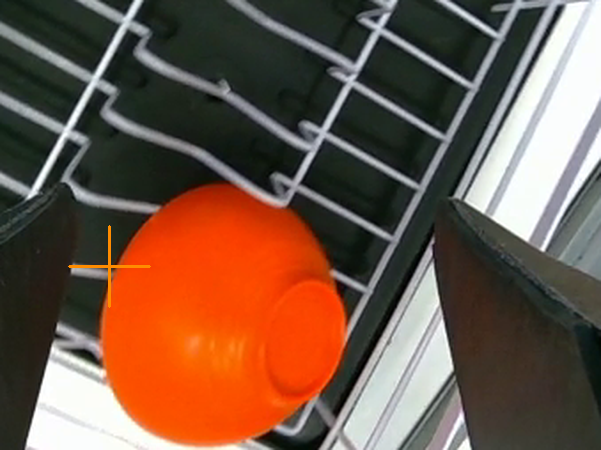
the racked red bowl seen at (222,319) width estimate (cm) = 9.6
